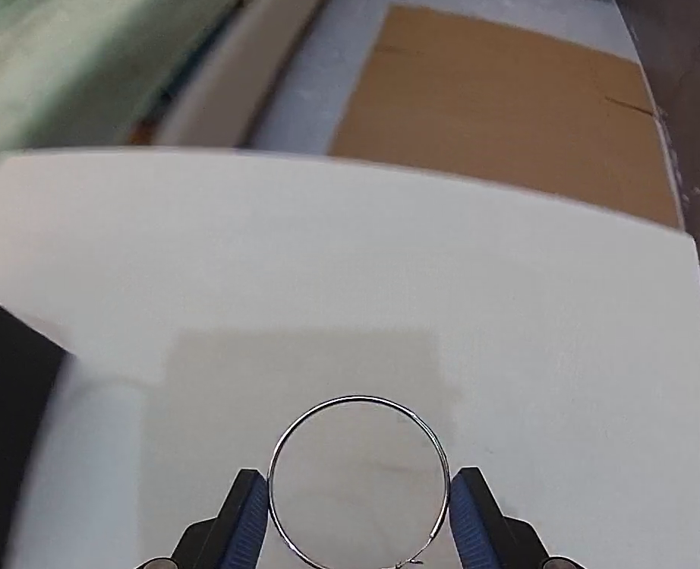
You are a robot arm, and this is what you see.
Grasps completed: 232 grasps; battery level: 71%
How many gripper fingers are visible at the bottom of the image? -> Two gripper fingers are visible.
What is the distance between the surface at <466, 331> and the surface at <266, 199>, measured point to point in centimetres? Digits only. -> 11.3
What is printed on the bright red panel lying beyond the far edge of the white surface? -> The panel beyond the far edge of the white surface is brown rather than bright red, and no print is visible on it.
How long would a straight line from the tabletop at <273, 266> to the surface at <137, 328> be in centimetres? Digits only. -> 6.8
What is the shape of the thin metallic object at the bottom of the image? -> A circular ring.
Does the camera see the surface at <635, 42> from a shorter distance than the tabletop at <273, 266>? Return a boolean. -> false
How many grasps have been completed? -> A total of 232 grasps have been completed.
